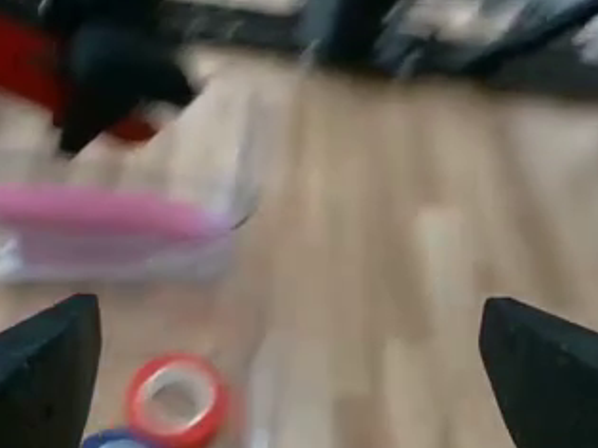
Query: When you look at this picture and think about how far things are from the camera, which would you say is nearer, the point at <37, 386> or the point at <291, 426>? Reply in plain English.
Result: The point at <37, 386> is closer to the camera.
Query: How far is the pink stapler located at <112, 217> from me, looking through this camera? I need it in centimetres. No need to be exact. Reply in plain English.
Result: Its depth is about 41cm.
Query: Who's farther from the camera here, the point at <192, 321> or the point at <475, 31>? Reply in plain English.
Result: The point at <475, 31> is further.
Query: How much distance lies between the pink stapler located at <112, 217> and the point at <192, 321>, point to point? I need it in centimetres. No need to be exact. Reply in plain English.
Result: I'd say 10cm.
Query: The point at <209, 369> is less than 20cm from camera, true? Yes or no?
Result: no
